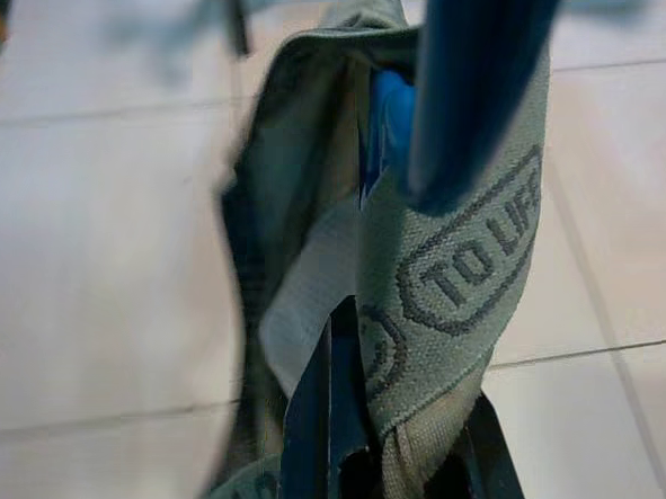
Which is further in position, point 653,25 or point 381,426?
point 653,25

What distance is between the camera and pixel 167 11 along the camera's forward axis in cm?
96.4

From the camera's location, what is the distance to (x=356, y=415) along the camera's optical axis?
0.067 m

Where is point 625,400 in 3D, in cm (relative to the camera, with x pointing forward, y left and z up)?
(71.0, -46.1, -23.8)

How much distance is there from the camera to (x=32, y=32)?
942 mm

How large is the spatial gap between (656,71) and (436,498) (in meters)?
1.119

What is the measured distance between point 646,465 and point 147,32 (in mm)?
1179

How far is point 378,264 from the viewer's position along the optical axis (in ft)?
0.213

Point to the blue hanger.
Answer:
(472,74)

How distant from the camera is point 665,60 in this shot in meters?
0.910

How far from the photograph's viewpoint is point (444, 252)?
0.065 metres

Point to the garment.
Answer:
(461, 266)

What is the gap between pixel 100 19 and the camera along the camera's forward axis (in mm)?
957

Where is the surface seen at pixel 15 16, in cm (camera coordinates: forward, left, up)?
(96.1, 66.6, 48.9)

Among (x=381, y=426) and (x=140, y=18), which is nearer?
(x=381, y=426)

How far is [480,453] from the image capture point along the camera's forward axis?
0.066 meters
